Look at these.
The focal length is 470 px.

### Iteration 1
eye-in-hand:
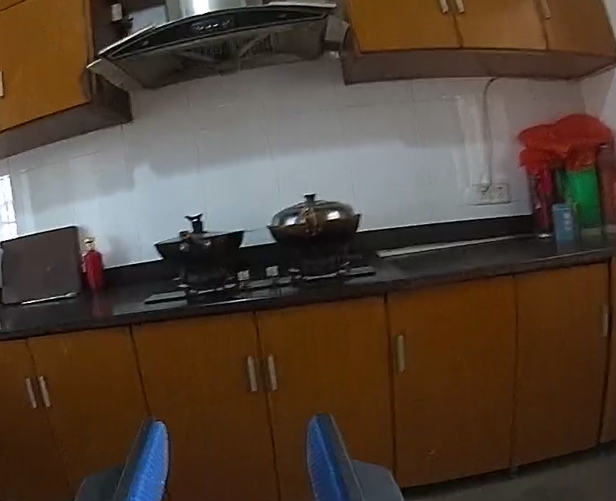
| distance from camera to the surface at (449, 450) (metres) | 1.4 |

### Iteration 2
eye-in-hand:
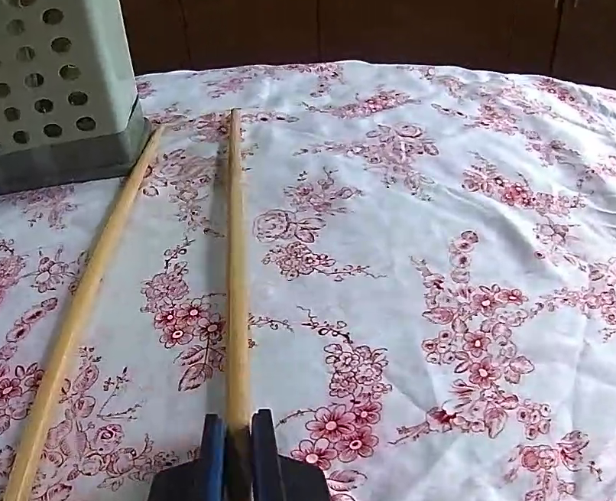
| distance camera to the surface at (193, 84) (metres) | 0.3 |
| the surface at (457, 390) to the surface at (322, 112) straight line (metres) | 0.2 |

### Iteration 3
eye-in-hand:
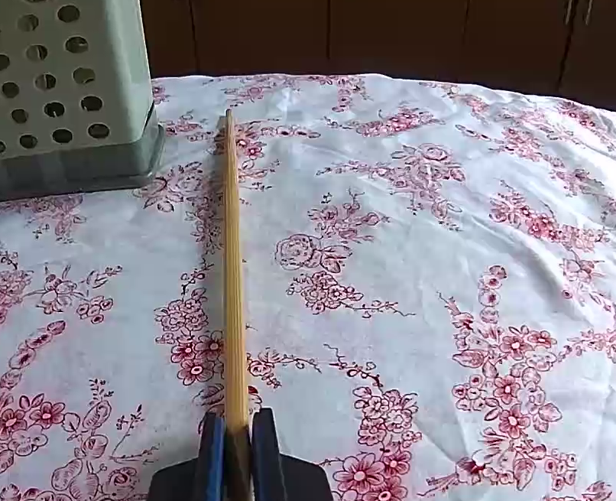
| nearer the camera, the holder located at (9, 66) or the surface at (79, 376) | surface at (79, 376) |

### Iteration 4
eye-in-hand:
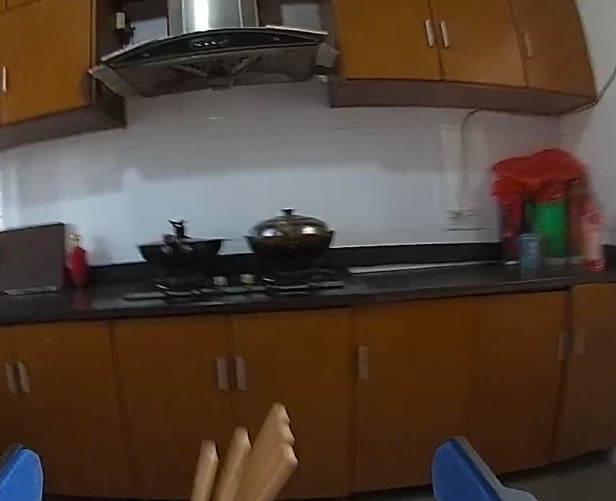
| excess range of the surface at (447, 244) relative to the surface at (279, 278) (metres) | 0.4 |
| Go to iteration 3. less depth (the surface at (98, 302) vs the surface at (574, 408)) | surface at (574, 408) |
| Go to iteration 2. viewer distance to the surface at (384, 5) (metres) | 1.2 |
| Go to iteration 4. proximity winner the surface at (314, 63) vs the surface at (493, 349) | surface at (493, 349) |
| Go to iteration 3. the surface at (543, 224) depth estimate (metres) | 0.2 |
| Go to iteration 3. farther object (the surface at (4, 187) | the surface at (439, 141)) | surface at (439, 141) |
